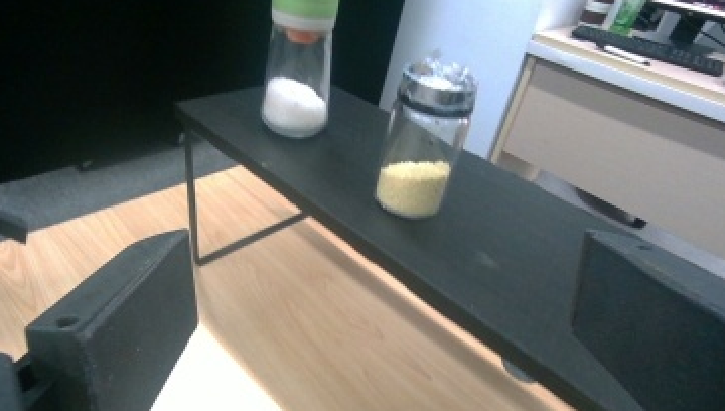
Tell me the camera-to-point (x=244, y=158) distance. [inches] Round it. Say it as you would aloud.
sixteen inches
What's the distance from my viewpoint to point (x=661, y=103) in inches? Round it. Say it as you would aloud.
fifty-four inches
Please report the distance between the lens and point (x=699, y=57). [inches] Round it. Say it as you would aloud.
sixty-two inches
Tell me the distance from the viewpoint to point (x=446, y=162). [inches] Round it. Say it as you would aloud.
thirteen inches
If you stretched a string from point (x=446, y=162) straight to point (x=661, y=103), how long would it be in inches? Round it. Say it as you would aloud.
fifty-four inches
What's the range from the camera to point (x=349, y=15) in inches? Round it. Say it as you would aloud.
sixty-five inches
